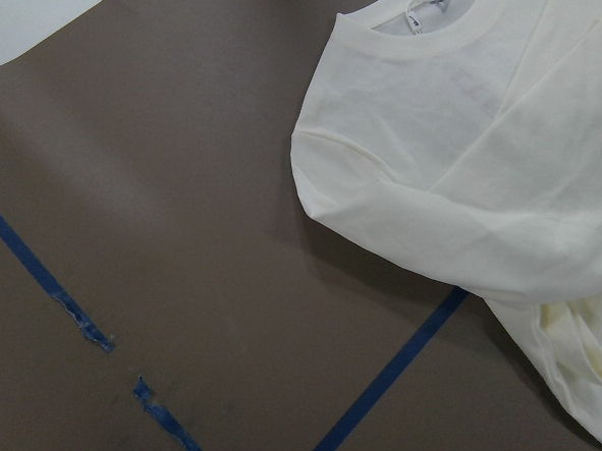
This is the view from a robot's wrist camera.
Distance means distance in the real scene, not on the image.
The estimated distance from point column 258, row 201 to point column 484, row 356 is 0.19 m.
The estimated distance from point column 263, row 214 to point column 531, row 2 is 0.32 m.
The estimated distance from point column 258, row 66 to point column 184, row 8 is 0.10 m.
